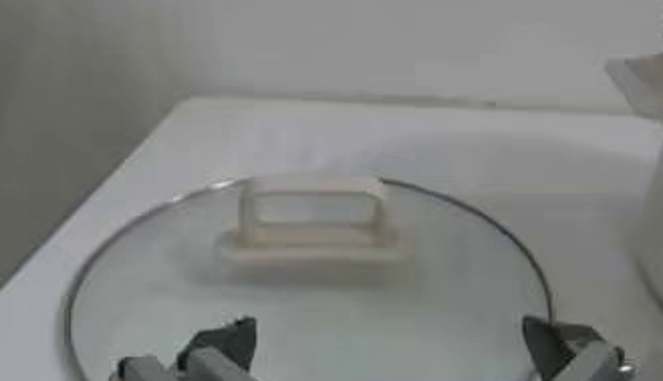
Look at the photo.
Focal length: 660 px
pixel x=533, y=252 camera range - 44.6 cm
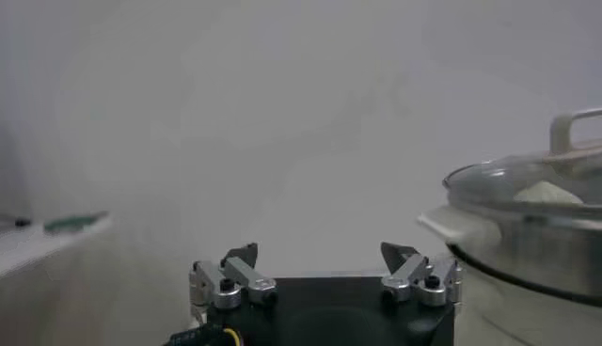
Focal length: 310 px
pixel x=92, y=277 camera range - 63.6 cm
